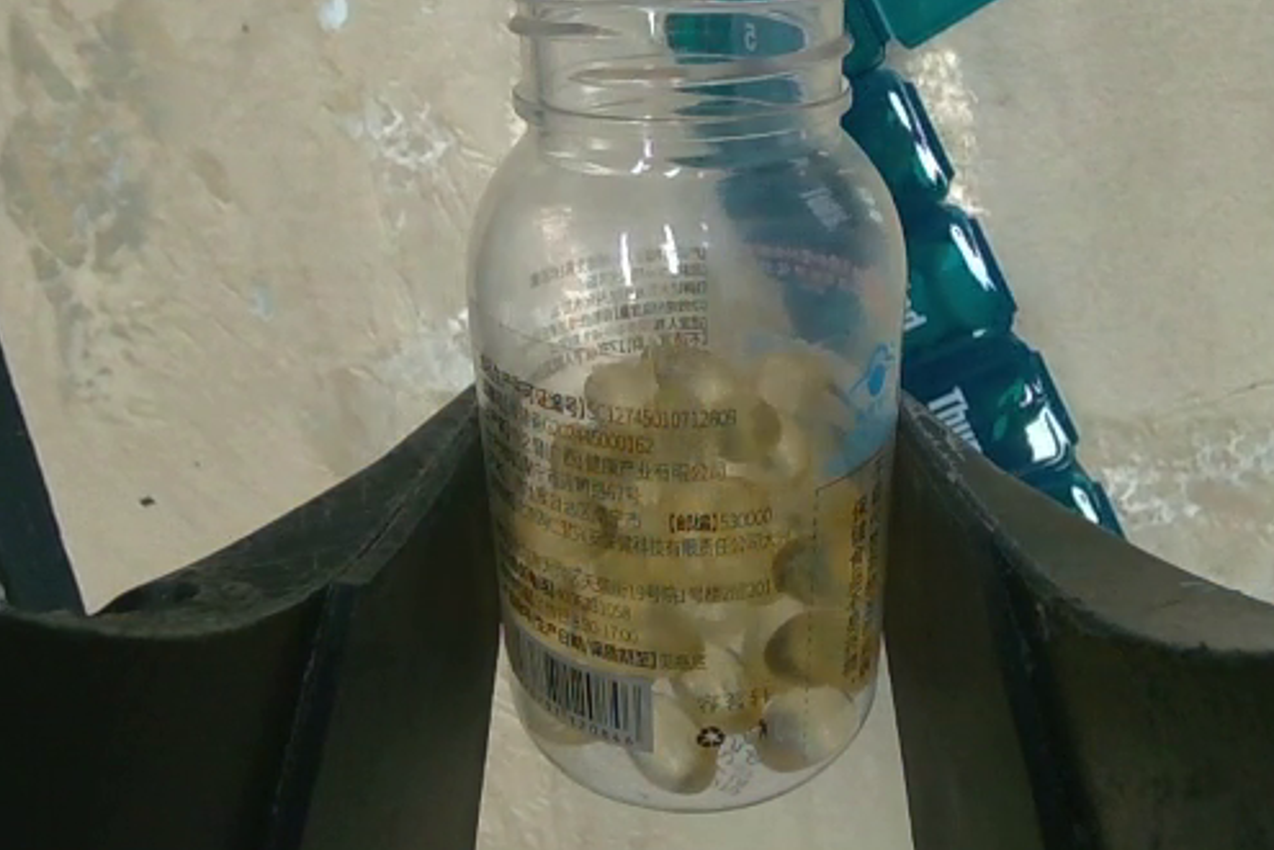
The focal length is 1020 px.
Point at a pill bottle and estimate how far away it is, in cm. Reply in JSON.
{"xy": [688, 271], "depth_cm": 10.0}
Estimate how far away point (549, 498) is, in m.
0.108
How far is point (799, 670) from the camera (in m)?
0.115
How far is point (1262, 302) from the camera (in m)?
0.212
